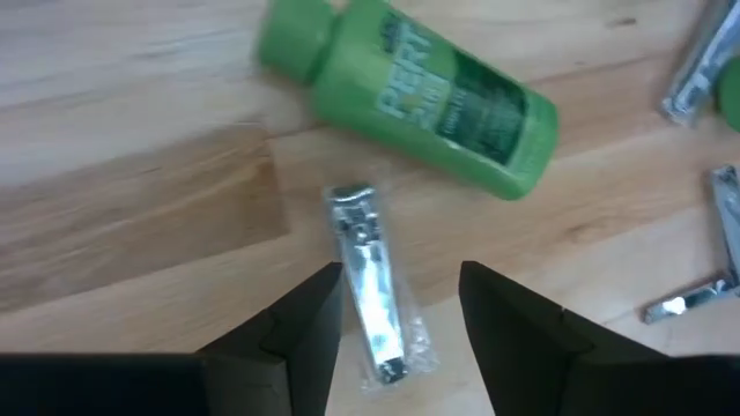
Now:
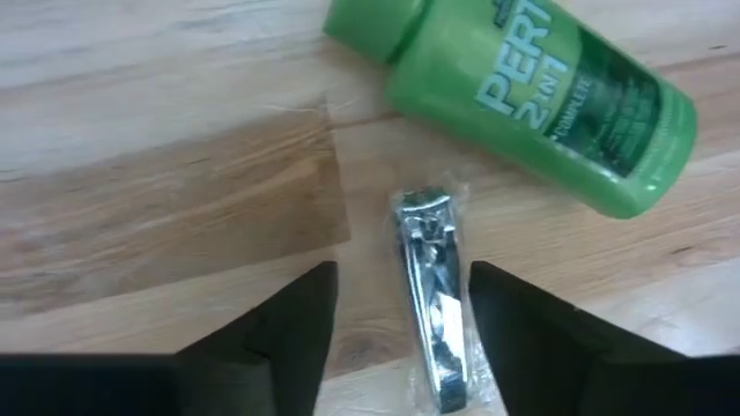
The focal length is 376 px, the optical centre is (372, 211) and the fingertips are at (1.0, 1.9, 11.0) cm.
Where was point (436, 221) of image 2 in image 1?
[360, 208]
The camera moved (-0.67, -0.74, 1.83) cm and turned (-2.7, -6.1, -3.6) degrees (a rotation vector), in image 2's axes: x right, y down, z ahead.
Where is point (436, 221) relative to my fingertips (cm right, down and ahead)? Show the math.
In image 1: (360, 208)
Lens distortion: small
Without the rotation = (360, 208) rotated by (2.7, 6.1, 3.6) degrees = (401, 191)
Disparity in x = 401 - 436 = -35 px
Pixels from centre = 401 - 372 = 29 px
Depth = (focal length * move right - pixels from centre * move ahead) / disparity = (376 * (-0.67) - 29 * 1.83) / (-35) = (-251.92 - 53.07) / (-35) = -304.99 / (-35) = 8.7 cm
Right of the camera = (x - centre x) * depth / focal length = (436 - 372) * 8.7 / 376 = 1.5 cm
Down from the camera = (y - centre y) * depth / focal length = (221 - 211) * 8.7 / 376 = 0.2 cm
From the fingertips = (right, down, depth) - fingertips = (1.5, 0.2, 8.7) - (1.0, 1.9, 11.0) = (0.5, -1.7, -2.3) cm
Would the fingertips close on that exact spot? no
